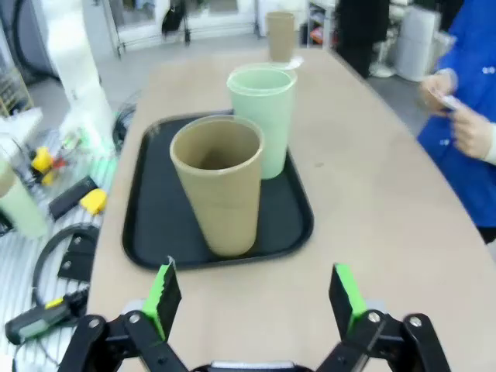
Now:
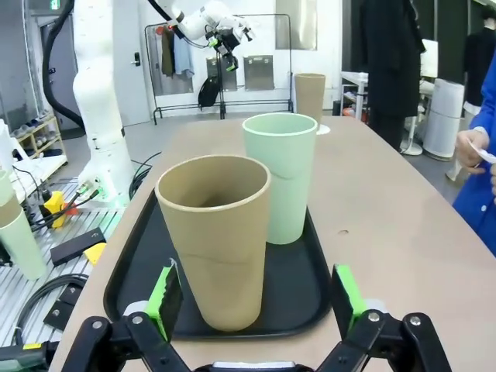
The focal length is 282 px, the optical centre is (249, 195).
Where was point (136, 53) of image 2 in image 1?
out of view
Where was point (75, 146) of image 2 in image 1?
[40, 92]
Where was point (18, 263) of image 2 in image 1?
[20, 227]
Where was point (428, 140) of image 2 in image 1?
[397, 64]
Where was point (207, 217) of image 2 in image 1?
[220, 177]
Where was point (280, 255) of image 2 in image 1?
[268, 189]
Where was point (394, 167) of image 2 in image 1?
[361, 102]
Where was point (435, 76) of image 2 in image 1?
[405, 4]
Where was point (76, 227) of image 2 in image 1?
[66, 178]
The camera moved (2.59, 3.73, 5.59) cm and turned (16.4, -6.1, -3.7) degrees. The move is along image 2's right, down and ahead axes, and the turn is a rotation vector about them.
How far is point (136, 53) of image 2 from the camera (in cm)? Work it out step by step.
Same point in image 1: out of view, so can't triangulate
Depth ≈ 343.5 cm
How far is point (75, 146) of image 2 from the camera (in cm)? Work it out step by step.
Same point in image 1: (40, 92)
Lens distortion: too large to triangulate
Depth ≈ 346.2 cm
